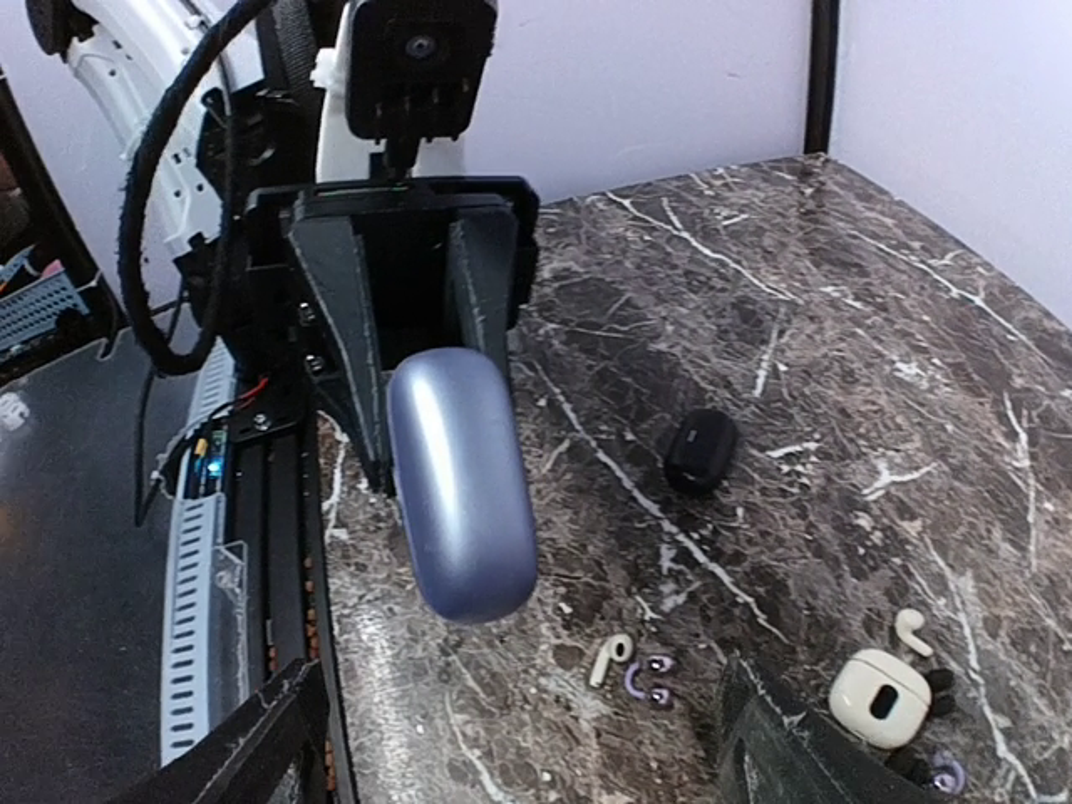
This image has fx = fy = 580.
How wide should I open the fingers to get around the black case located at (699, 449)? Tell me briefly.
4.3 cm wide.
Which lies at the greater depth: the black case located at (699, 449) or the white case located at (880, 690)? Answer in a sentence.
It's the black case.
